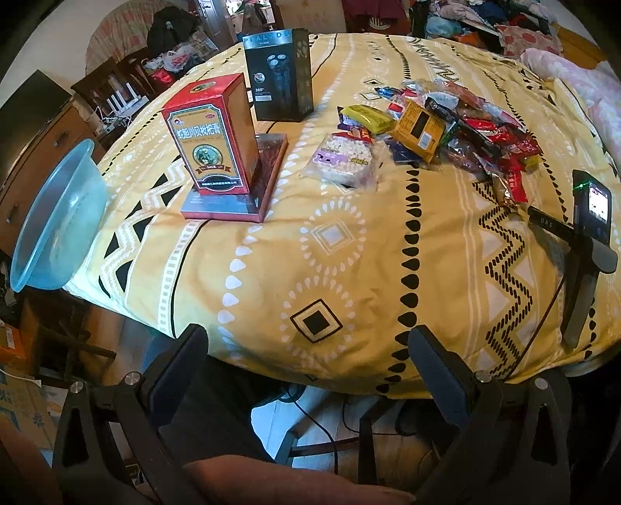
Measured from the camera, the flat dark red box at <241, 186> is 28.0 cm away.
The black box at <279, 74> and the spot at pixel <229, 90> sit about 20.6 cm from each other.
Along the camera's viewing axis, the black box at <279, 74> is 31.8 cm out.
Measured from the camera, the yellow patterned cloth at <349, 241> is 25.2 cm away.
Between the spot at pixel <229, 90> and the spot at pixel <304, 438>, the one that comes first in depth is the spot at pixel <229, 90>.
